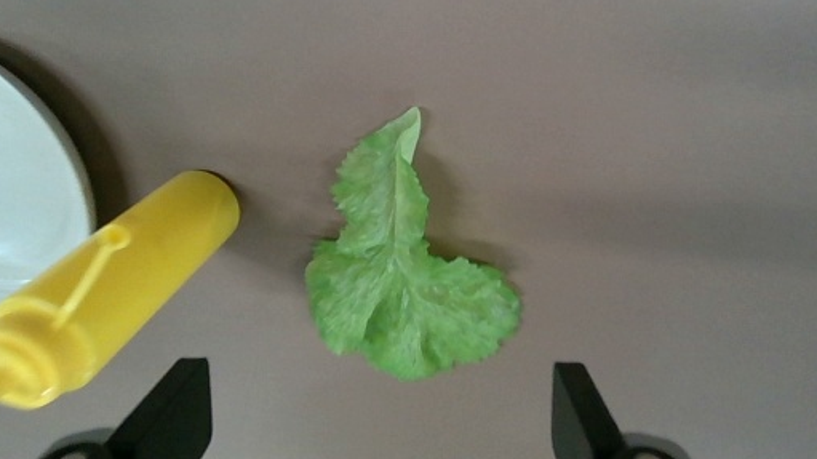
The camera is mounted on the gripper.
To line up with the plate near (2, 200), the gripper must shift left.
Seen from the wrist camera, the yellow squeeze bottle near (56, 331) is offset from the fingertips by 13.1 centimeters left.
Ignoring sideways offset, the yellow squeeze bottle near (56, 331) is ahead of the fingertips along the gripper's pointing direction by 7.2 centimeters.
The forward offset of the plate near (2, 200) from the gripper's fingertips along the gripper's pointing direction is 23.5 centimeters.
